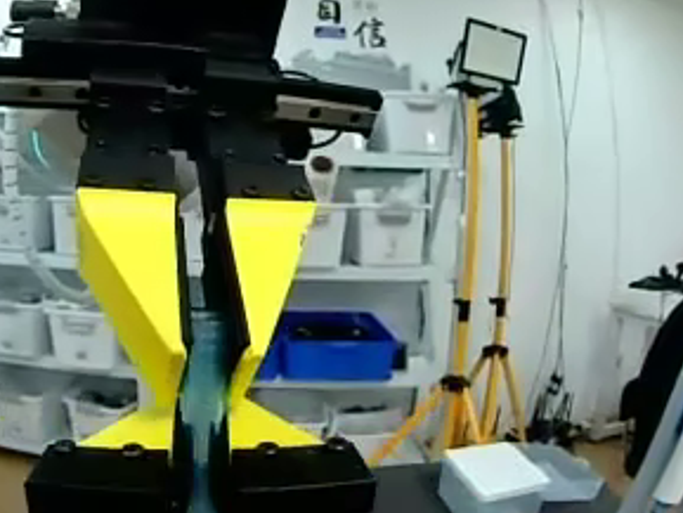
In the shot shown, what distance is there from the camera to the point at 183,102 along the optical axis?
0.457 ft

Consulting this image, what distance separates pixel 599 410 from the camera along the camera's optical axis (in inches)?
103.30

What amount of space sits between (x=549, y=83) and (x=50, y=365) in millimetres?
2811

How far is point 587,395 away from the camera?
8.558 ft

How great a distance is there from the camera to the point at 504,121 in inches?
78.10

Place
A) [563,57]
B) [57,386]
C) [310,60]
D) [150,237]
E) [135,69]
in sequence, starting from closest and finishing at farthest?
[150,237] < [135,69] < [57,386] < [310,60] < [563,57]

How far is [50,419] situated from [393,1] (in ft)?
8.507

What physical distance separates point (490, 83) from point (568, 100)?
1.100 metres

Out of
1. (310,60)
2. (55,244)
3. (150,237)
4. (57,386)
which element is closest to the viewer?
(150,237)

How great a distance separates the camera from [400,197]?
1.729 metres

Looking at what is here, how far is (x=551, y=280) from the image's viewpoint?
8.293 ft

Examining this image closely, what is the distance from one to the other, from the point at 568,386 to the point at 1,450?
293.6 cm

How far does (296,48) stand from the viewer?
7.534 feet

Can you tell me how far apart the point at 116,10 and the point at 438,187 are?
6.832 ft

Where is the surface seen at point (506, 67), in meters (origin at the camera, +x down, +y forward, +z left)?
(-0.669, 1.703, -0.651)

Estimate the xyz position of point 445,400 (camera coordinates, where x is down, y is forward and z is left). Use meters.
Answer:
(0.552, 1.864, -0.425)

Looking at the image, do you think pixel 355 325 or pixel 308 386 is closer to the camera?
pixel 308 386

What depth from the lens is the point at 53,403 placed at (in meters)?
1.795

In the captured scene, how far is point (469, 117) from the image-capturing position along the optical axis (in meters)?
1.772

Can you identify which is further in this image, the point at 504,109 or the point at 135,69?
the point at 504,109

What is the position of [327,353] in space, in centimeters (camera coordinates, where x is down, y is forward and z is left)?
(34.8, 178.9, 4.3)

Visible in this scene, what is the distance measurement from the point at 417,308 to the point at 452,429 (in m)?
0.717

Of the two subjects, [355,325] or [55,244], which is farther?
[355,325]
